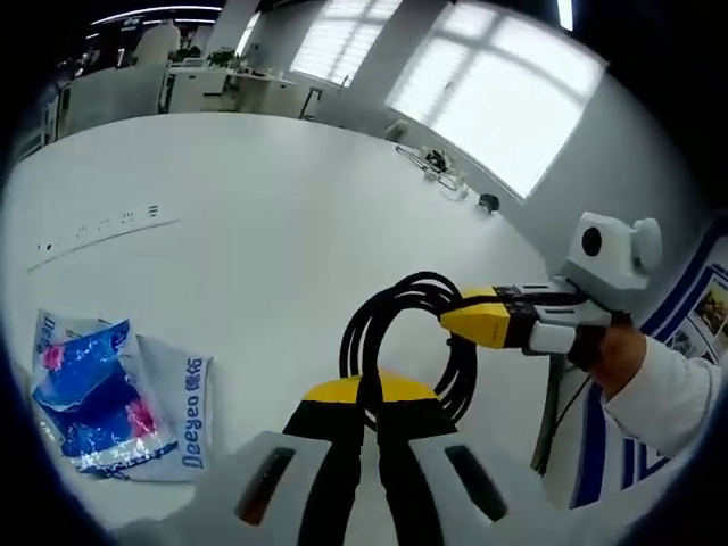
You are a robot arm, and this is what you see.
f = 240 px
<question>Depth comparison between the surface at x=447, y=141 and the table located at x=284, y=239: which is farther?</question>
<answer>surface at x=447, y=141</answer>
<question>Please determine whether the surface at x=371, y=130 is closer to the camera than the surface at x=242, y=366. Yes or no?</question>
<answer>No.</answer>
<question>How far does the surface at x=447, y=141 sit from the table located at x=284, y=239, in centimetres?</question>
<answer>211.0</answer>
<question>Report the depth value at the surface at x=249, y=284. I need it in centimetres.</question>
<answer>23.4</answer>
